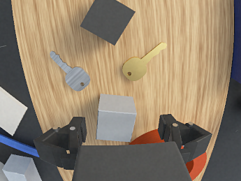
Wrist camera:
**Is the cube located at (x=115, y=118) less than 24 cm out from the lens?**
Yes

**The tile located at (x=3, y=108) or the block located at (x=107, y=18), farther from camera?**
The tile

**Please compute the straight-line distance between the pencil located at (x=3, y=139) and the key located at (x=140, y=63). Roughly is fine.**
20 cm

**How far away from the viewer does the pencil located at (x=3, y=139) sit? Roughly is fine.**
18 cm

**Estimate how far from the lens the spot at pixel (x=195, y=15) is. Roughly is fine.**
14 cm

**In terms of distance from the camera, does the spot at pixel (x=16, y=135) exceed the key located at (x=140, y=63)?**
Yes

